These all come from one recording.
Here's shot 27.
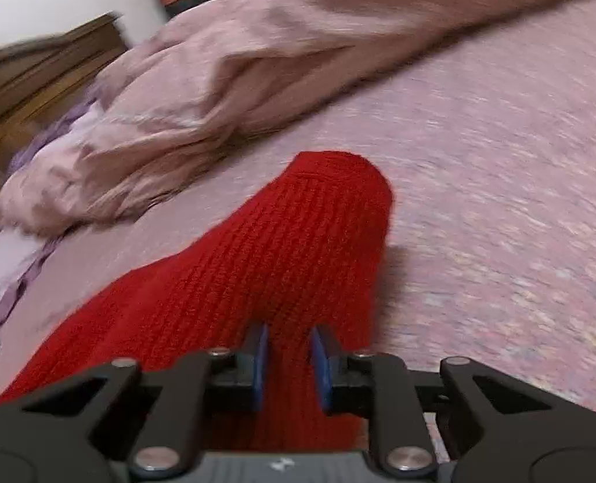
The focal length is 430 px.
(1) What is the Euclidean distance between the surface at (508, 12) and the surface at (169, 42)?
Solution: 78.1 centimetres
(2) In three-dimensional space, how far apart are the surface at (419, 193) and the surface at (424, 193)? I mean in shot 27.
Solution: 0.4 centimetres
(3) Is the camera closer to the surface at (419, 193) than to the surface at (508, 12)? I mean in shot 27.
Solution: yes
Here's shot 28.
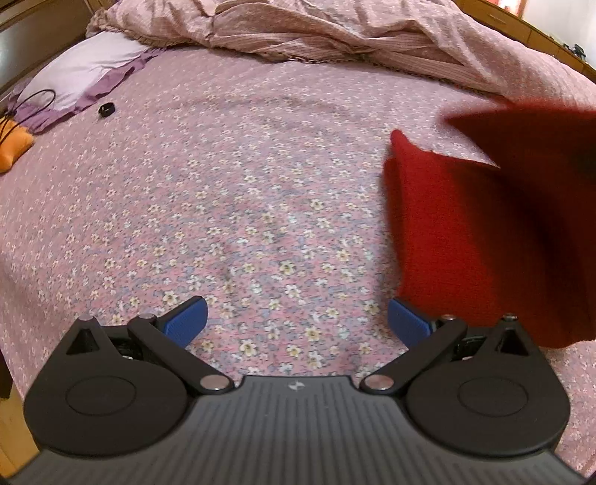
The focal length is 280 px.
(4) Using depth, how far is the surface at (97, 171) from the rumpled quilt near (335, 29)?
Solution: 46.5 centimetres
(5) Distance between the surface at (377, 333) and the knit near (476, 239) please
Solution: 11.7 centimetres
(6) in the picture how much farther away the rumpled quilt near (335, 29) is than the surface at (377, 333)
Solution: 23.3 centimetres
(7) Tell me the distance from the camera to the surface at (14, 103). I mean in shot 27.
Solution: 129.8 centimetres
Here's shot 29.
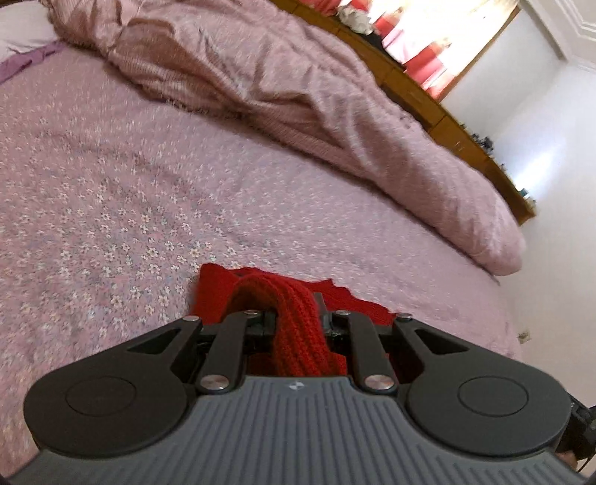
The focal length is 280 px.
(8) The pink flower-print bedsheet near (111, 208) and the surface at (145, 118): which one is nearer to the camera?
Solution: the pink flower-print bedsheet near (111, 208)
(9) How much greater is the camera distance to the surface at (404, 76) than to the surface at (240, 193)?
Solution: 147.5 centimetres
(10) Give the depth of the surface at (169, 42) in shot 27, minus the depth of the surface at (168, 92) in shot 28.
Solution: 54.6 centimetres
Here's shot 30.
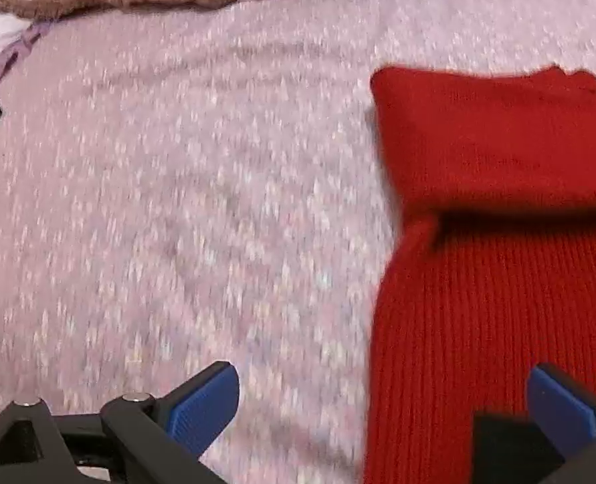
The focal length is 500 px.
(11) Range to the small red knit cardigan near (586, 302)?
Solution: 21.6 centimetres
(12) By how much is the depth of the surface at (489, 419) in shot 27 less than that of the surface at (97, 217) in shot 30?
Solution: 26.3 centimetres
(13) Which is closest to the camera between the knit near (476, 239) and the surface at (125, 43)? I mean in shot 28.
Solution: the knit near (476, 239)
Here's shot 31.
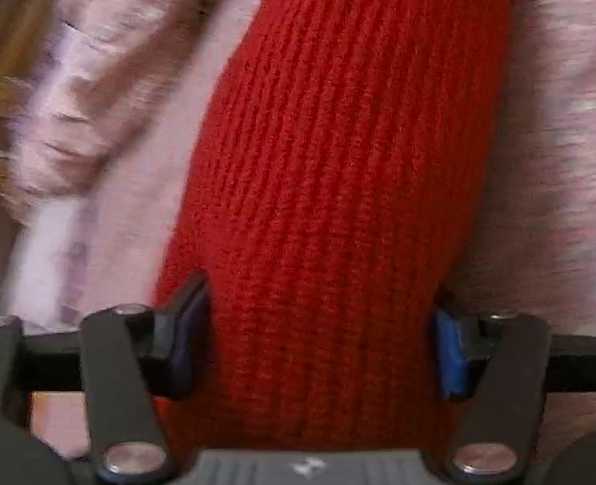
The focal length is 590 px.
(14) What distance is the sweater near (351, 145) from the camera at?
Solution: 13.1 centimetres
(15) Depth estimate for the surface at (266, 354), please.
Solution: 11.6 centimetres
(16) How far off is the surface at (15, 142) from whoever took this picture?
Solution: 152.2 centimetres
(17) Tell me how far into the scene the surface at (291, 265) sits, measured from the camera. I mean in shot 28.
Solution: 21.5 centimetres
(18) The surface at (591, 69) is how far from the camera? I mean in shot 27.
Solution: 28.5 centimetres
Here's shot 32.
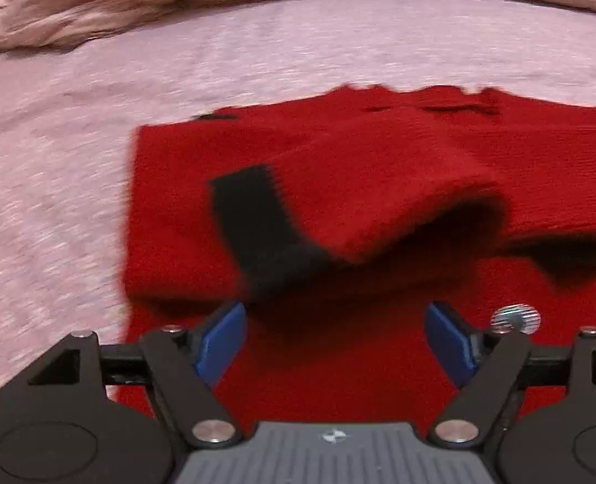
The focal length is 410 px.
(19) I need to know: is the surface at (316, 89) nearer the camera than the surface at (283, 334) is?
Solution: no
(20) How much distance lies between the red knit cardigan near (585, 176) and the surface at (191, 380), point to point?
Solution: 28.8 centimetres
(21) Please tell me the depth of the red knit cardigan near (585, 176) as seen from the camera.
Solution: 24.0 centimetres
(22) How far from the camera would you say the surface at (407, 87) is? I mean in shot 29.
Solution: 191.3 centimetres
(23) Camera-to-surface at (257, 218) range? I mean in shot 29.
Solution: 38.0 centimetres
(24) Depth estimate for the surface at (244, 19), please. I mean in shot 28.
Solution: 42.9 centimetres
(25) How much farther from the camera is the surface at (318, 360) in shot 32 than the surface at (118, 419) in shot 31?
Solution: 12.5 centimetres
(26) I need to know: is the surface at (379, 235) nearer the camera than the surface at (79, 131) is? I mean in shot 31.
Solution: yes
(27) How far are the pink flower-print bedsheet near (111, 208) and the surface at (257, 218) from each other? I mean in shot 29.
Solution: 19.4 centimetres
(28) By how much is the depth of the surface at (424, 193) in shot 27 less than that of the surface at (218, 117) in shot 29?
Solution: 18.8 centimetres
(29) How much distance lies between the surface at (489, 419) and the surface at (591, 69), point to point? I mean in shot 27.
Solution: 35.7 centimetres
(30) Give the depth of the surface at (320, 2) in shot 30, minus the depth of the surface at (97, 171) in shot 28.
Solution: 30.3 centimetres
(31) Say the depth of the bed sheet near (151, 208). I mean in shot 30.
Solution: 32.6 centimetres
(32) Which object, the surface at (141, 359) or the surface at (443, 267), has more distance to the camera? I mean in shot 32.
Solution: the surface at (443, 267)
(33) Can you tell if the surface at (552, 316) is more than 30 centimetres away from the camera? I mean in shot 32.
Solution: no
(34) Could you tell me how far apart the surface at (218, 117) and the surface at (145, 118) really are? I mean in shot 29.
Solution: 15.2 centimetres
